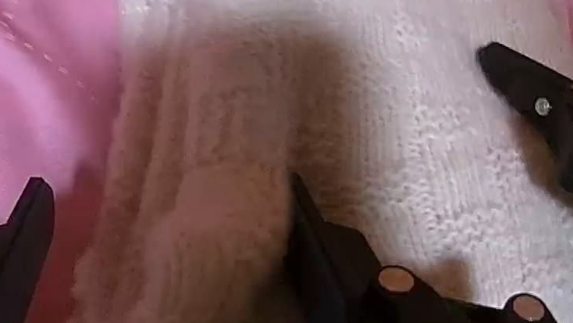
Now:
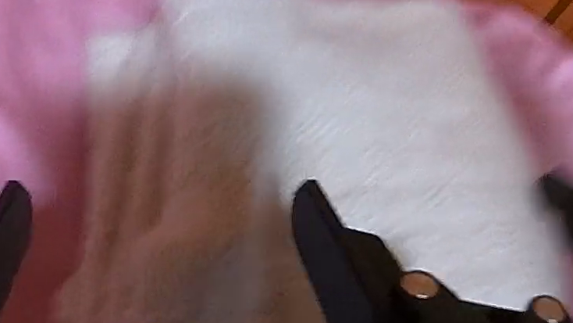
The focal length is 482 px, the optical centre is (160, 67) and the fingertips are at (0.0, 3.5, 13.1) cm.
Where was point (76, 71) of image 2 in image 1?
[109, 2]
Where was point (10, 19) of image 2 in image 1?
out of view
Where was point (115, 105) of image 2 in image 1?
[145, 41]
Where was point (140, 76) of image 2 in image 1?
[171, 8]
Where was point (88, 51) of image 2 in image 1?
out of view
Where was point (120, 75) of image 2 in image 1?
[159, 4]
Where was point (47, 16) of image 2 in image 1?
out of view
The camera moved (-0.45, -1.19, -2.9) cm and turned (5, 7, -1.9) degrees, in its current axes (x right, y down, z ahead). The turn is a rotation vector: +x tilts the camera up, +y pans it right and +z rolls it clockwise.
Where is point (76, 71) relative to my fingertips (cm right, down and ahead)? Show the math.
Same point in image 1: (109, 2)
Lens distortion: small
With the camera's turn undone = (109, 2) rotated by (-5, -7, 1.9) degrees = (51, 41)
Parallax in y = 41 - 71 = -30 px
Pixels from centre = 41 - 67 = -26 px
Depth = (focal length * move down - pixels from centre * move ahead) / parallax = (482 * (-1.19) - (-26) * (-2.9)) / (-30) = (-573.58 - 75.4) / (-30) = -648.98 / (-30) = 21.6 cm
Right of the camera = (x - centre x) * depth / focal length = (76 - 160) * 21.6 / 482 = -3.8 cm
Down from the camera = (y - centre y) * depth / focal length = (71 - 67) * 21.6 / 482 = 0.2 cm
Offset = (right, down, depth) - fingertips = (-3.8, 0.2, 21.6) - (0.0, 3.5, 13.1) = (-3.8, -3.3, 8.5) cm
Would the fingertips close on that exact spot? no
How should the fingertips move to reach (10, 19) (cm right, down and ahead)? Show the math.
Same point in image 1: out of view, so can't triangulate
Depth ≈ 22.8 cm
Right of the camera ≈ -7.4 cm
Down from the camera ≈ -2.4 cm
Offset = (right, down, depth) - fingertips = (-7.4, -2.4, 22.8) - (0.0, 3.5, 13.1) = (-7.4, -5.9, 9.7) cm
Would the fingertips close on that exact spot? no
